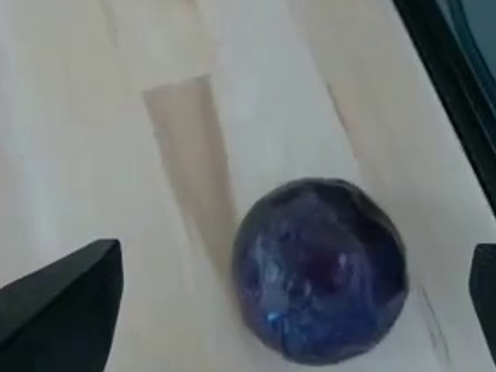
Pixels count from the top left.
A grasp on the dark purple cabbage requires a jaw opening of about 5.7 centimeters.
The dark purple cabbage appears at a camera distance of 18.0 centimeters.
